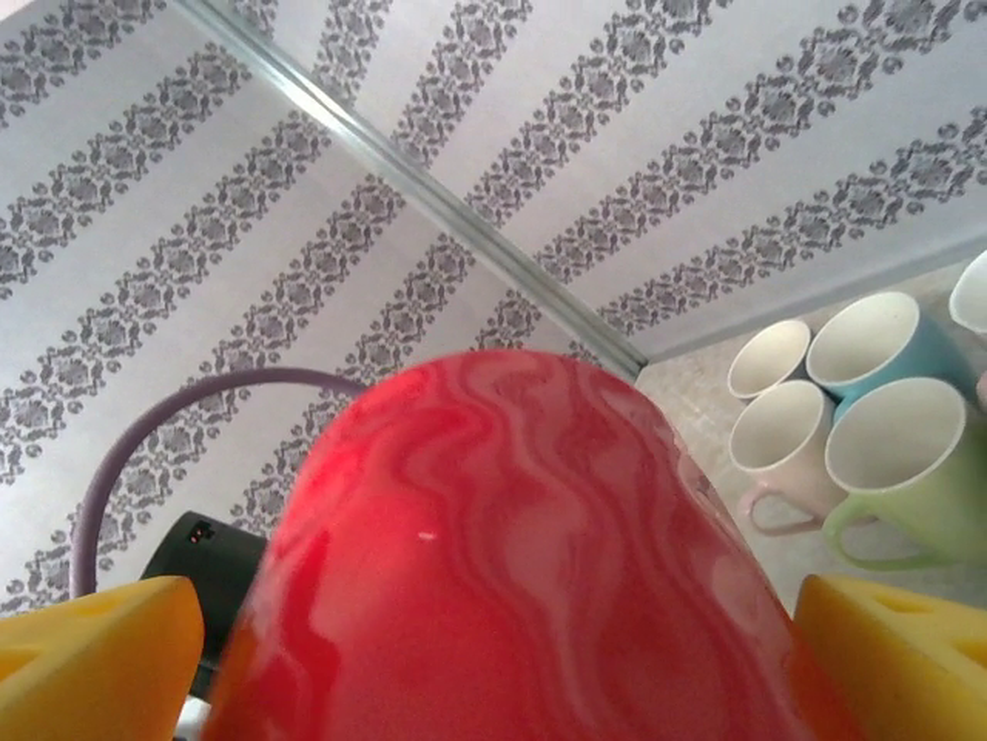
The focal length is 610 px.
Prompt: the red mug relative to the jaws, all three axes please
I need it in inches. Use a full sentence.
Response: To touch the red mug, the robot must shift its gripper 0.0 in left, 0.8 in up and 0.5 in back.

